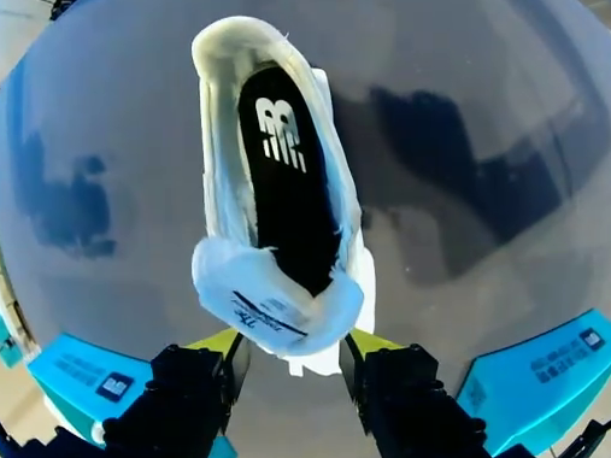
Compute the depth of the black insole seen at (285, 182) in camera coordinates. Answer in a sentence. The z-distance from the camera to the black insole seen at (285, 182) is 18.7cm.
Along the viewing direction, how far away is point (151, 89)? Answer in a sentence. The z-distance from the camera to point (151, 89) is 20.5cm.
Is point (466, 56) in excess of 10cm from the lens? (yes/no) Yes.
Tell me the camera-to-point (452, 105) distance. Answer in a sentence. The depth of point (452, 105) is 19.1cm.
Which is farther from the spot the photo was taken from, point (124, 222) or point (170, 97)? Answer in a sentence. Measured from the camera, the farther of point (124, 222) and point (170, 97) is point (124, 222).
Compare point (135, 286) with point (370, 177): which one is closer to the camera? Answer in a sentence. Measured from the camera, the closer of point (135, 286) and point (370, 177) is point (370, 177).
